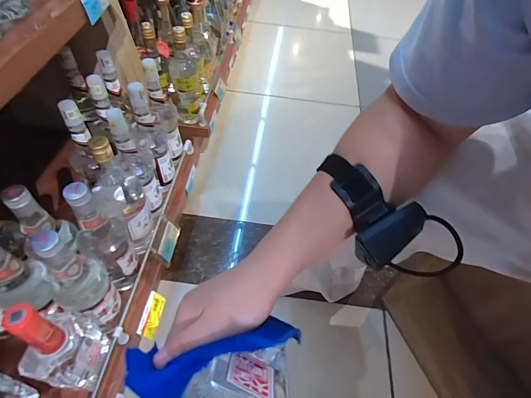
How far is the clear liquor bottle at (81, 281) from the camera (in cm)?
49.1
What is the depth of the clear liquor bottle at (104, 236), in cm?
55.5
